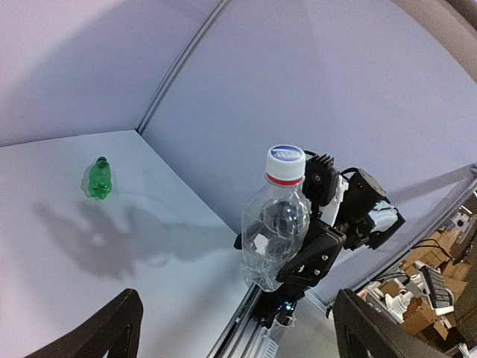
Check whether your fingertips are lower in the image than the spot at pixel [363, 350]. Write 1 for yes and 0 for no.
0.
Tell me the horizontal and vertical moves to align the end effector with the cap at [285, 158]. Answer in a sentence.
Pointing the fingers straight at the cap at [285, 158] calls for a shift of 35 mm right and 22 mm up.
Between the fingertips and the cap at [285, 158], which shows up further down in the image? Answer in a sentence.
In the image, the fingertips appear further down.
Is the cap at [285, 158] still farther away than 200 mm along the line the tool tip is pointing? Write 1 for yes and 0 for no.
0
